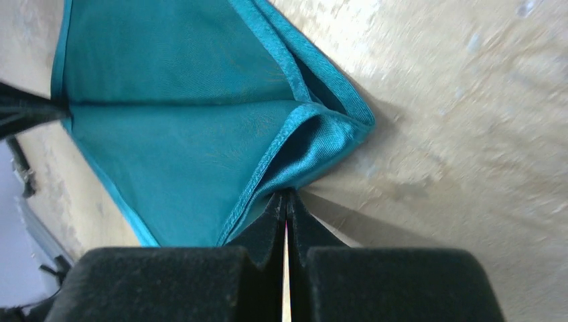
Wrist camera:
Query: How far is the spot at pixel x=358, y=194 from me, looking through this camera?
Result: 5.1 inches
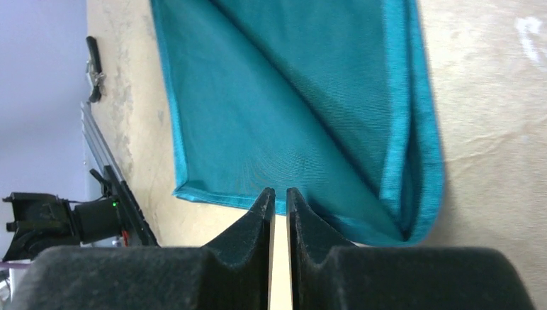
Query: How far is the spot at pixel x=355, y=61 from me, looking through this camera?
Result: 5.6 inches
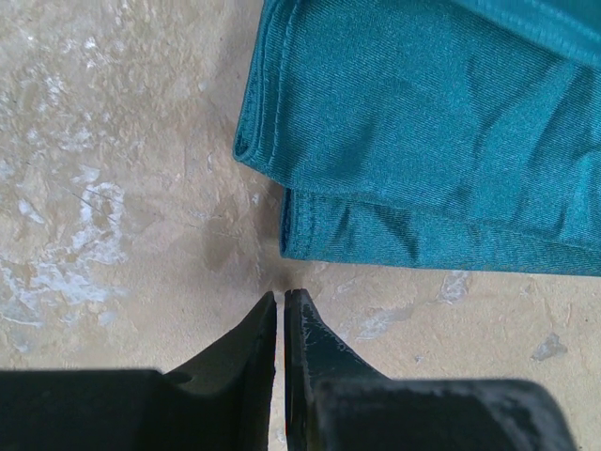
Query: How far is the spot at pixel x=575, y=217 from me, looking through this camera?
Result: 5.7 inches
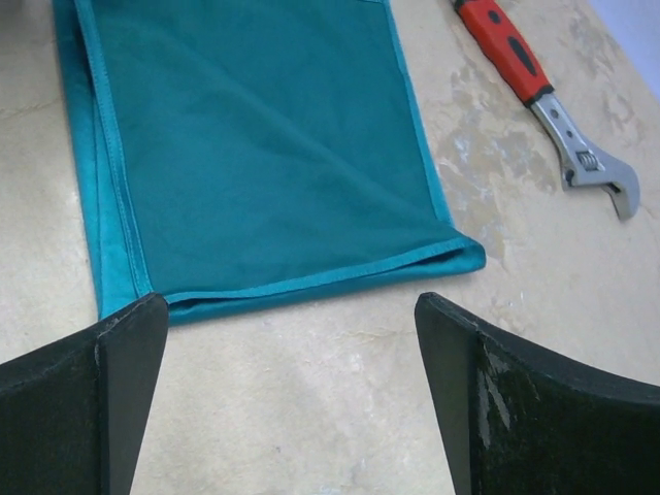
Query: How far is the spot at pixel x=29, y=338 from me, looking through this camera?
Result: 8.7 inches
